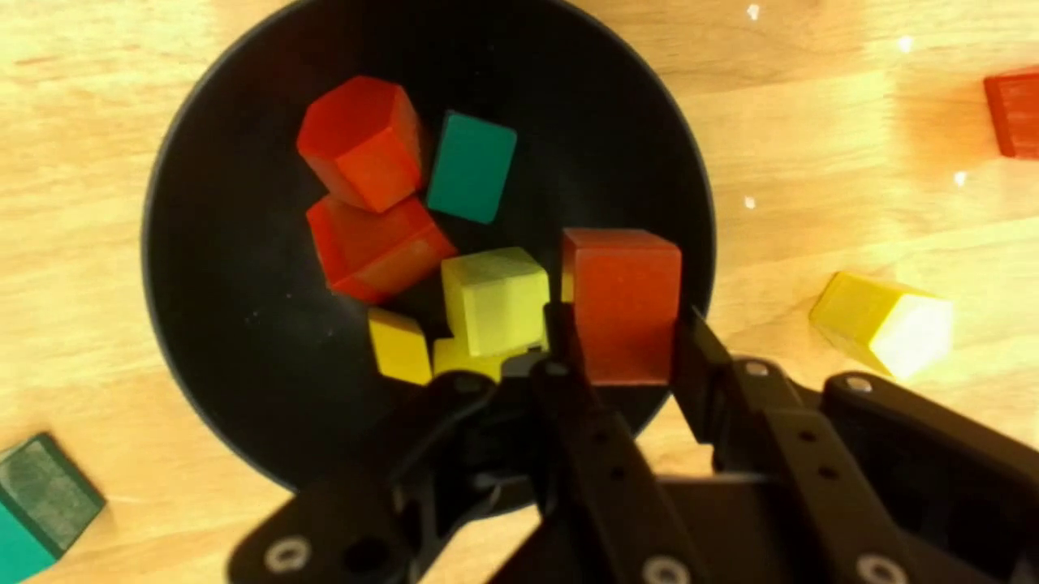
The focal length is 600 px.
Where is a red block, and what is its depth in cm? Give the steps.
Pixel: (627, 309)
Endpoints: (572, 308), (678, 308)
Size in pixels = 678 - 572 = 106 px
Physical size ≈ 2.8 cm
Depth = focal length · physical size / size in pixels = 600 · 2.8 / 106 = 15.8 cm
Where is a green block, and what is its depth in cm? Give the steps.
Pixel: (473, 166)
Endpoints: (458, 216), (482, 120)
Size in pixels = √((482 - 458)² + (216 - 120)²) = 99 px
Physical size ≈ 3.3 cm
Depth = focal length · physical size / size in pixels = 600 · 3.3 / 99 = 20.0 cm
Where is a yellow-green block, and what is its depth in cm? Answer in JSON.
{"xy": [500, 313], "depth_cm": 21.0}
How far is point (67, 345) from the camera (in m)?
0.227
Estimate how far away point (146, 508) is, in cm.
25.1
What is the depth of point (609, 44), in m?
0.175
